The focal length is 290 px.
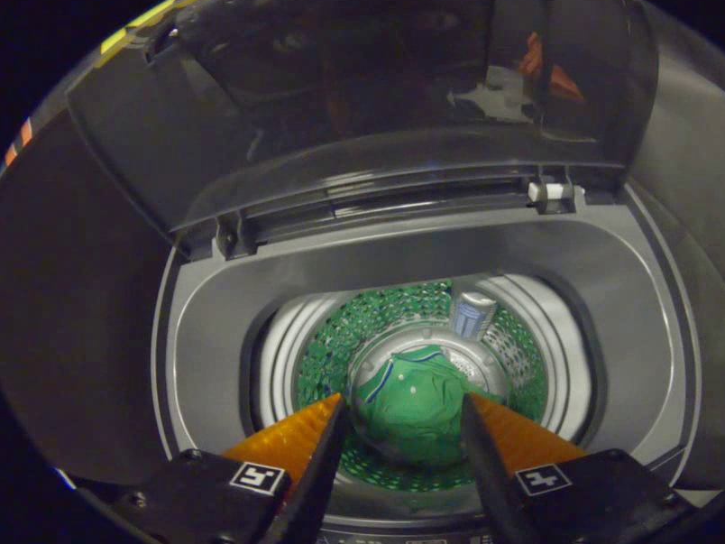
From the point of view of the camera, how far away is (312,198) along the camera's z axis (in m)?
0.182

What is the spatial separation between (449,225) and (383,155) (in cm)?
6.3

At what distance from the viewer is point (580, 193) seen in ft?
0.434

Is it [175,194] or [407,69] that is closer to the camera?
[407,69]

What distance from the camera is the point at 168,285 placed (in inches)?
7.87

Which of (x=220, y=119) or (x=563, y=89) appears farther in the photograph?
(x=220, y=119)

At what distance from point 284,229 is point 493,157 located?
143 millimetres

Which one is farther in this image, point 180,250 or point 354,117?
point 180,250

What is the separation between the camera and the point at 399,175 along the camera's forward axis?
16.8 cm

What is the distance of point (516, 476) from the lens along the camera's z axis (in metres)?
0.057

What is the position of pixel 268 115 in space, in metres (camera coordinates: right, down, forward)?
(-0.060, -0.104, 0.140)

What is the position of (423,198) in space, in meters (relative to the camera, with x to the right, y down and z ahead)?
(0.037, -0.055, 0.177)

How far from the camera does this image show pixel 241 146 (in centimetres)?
15.6

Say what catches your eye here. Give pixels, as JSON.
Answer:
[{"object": "washer drum", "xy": [525, 355]}]

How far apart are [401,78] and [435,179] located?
2.99 inches

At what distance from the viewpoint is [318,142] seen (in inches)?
6.11

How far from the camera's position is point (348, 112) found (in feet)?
0.459

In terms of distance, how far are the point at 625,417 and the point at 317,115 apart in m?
0.271
